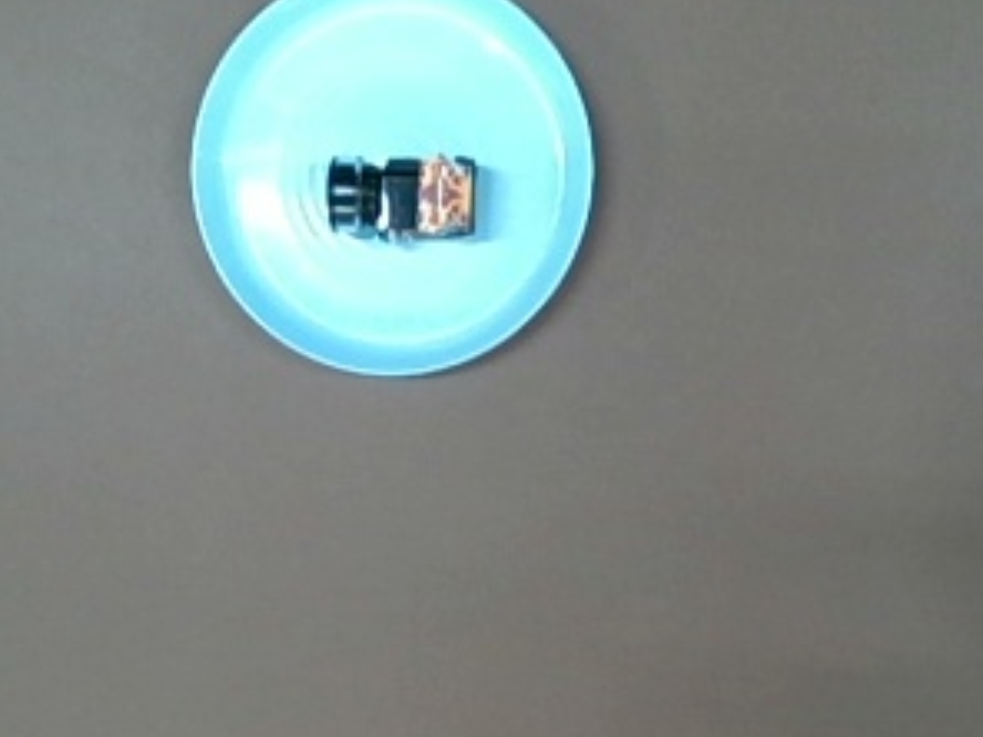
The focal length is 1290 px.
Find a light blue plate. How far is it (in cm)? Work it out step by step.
Position in the image: (380, 61)
Edge pixels: (194, 169), (592, 169)
Size in pixels = 592 - 194 = 398 px
Real size: about 18.4 cm
Distance from the camera = focal length * real size / size in pixels = 1290 * 18.4 / 398 = 59.6 cm
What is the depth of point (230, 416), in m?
0.626
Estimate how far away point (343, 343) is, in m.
0.607
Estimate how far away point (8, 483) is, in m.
0.638
